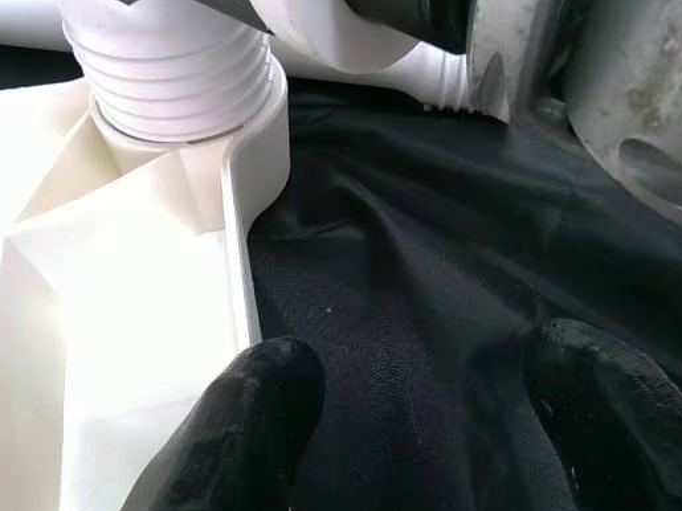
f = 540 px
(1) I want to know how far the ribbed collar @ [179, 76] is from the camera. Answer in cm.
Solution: 13.5cm.
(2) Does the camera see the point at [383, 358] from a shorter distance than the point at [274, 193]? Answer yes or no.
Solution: Yes.
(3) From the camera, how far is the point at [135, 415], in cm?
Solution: 13.7cm.
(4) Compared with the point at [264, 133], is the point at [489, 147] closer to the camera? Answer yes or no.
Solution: No.
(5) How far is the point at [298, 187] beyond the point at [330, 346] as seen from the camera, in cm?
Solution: 4.2cm.
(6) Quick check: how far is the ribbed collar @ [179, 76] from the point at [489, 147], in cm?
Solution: 11.0cm.
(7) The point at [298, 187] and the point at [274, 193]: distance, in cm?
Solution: 1.0cm.
